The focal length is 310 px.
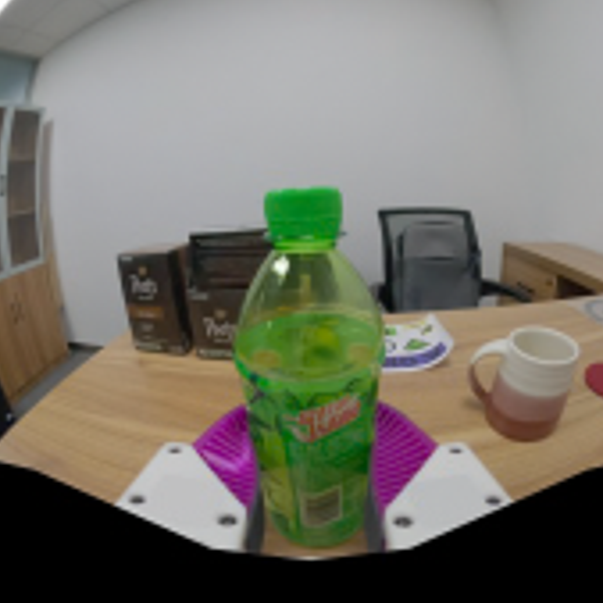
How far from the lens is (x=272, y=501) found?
0.403ft

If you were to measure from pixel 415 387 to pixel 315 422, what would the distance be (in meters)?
0.253

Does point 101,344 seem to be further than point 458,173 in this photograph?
Yes

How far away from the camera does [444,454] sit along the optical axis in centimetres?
8.9

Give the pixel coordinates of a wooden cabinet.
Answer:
(12, 237)

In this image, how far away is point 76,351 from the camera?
2114 mm

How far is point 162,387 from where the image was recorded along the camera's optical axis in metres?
0.340

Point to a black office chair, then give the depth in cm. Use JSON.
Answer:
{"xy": [429, 251], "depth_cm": 107.1}

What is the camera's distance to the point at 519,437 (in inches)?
7.81

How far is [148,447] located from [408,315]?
16.98 inches

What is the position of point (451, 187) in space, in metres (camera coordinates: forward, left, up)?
(1.467, -0.811, 0.607)

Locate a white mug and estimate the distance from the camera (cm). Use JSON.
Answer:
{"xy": [526, 372], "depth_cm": 19.1}

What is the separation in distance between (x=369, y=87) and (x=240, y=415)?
1726 millimetres

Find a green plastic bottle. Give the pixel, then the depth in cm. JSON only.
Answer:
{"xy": [308, 379], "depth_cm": 9.2}

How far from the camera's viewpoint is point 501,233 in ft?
4.960

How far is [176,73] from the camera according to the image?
135.8 cm

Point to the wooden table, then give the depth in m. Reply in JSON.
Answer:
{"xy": [144, 415], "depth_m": 0.286}

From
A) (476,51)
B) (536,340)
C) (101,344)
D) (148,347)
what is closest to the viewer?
(536,340)

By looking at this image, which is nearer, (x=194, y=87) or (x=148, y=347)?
(x=148, y=347)

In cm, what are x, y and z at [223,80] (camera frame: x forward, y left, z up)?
(136.8, 45.3, 121.3)

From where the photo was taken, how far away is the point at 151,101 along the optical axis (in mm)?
1422

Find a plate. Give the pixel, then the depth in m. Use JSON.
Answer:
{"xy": [408, 344], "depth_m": 0.402}

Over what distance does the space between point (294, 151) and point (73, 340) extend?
87.45 inches
